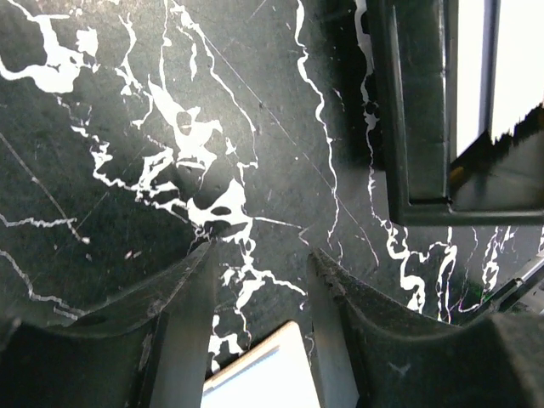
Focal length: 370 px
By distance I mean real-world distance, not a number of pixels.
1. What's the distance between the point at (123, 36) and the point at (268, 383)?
0.199 m.
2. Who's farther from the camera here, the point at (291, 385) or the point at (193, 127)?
The point at (291, 385).
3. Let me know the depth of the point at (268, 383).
0.221 m.
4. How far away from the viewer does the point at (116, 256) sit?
0.145 m.
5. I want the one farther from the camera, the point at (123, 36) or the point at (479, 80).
The point at (479, 80).
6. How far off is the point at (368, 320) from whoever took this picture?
0.075 m.
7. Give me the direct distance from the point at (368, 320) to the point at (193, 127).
0.101 m.
